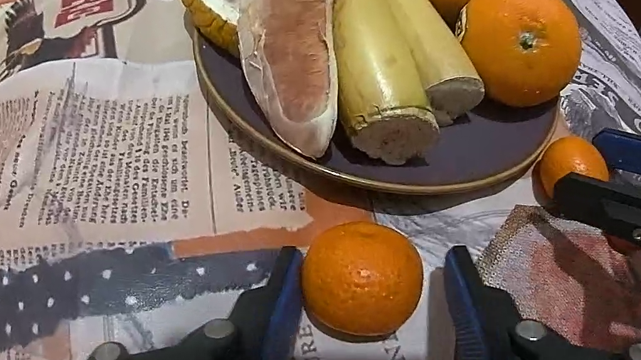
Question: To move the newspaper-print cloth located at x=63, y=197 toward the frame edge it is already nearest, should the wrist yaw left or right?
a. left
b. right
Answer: b

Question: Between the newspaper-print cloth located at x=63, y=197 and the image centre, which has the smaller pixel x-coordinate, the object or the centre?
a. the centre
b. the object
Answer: b

